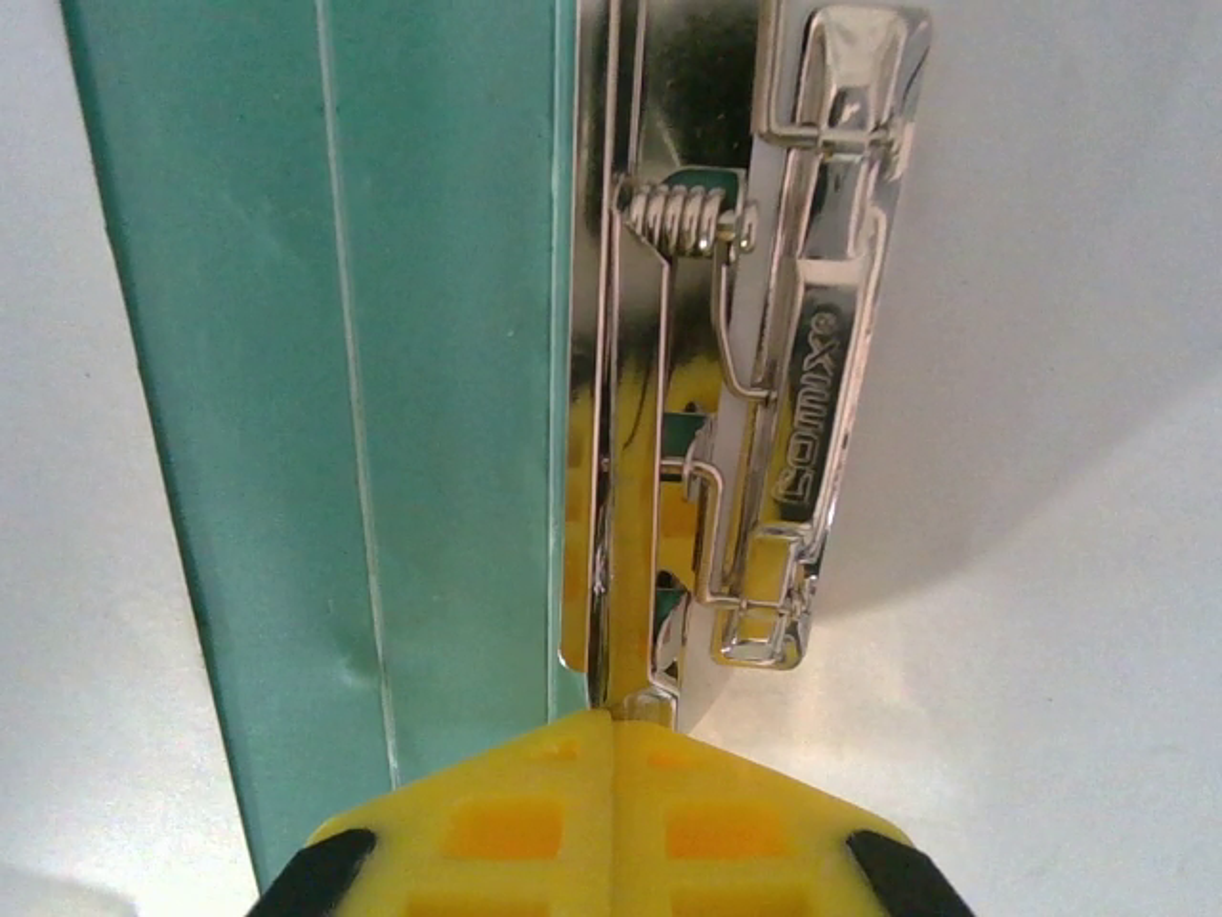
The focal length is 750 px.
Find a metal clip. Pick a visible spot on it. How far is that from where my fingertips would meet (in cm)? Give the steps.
Where the fingertips would meet: at (615, 755), depth ≈ 9.3 cm
Metal clip: at (745, 128), depth ≈ 6.2 cm
Ahead = object depth − fingertip depth = 6.2 − 9.3 = -3.1 cm
Right of the fingertips ≈ 1.1 cm
Down from the fingertips ≈ -6.4 cm
Total distance = √(ahead² + right² + down²) = √((-3.1)² + 1.1² + (-6.4)²) = 7.2 cm
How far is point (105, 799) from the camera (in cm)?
9.5
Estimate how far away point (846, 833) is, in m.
0.063
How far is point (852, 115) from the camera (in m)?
0.061
